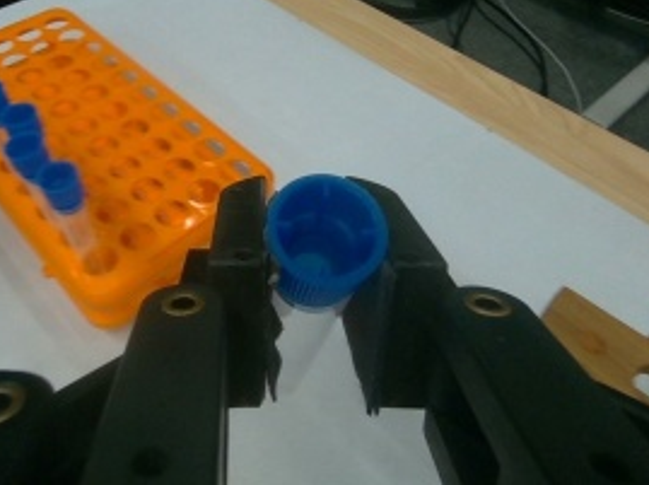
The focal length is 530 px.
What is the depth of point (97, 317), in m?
0.267
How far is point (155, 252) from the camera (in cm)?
26.3
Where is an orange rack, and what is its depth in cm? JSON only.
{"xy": [158, 160], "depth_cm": 30.3}
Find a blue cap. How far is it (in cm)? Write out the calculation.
Location: (326, 218)
Edges: (313, 177), (342, 299)
Apparent span = sqrt((342 - 313)^2 + (299 - 177)^2) = 125 px
Actual span: about 1.9 cm
Depth = focal length * actual span / apparent span = 530 * 1.9 / 125 = 8.1 cm
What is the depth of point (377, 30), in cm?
51.2
